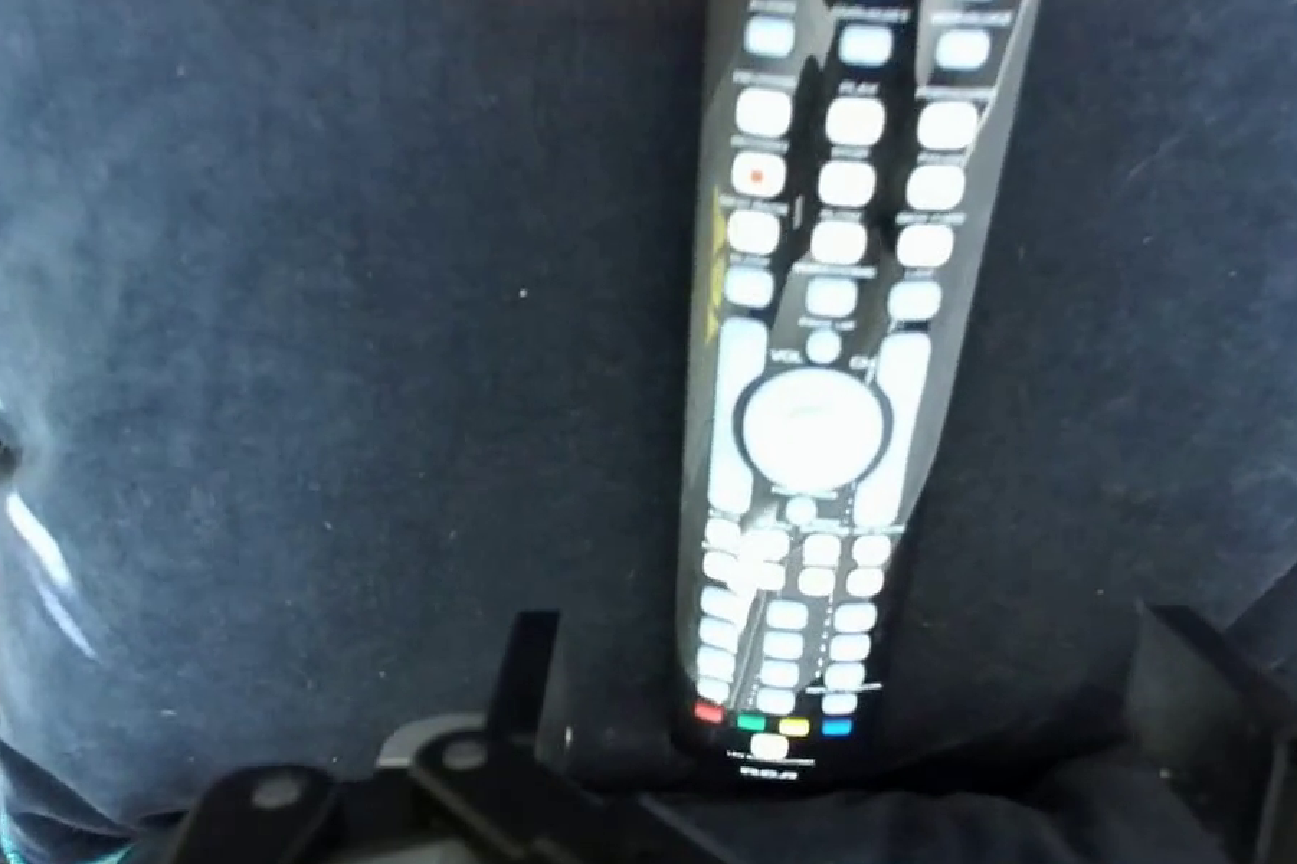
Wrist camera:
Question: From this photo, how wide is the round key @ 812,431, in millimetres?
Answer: The estimated width of the round key @ 812,431 is 26 mm.

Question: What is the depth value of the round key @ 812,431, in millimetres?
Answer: In this image, the depth of the round key @ 812,431 is roughly 195 mm.

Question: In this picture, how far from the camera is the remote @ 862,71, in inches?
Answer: The camera sees the remote @ 862,71 at a depth of 6.2 in.

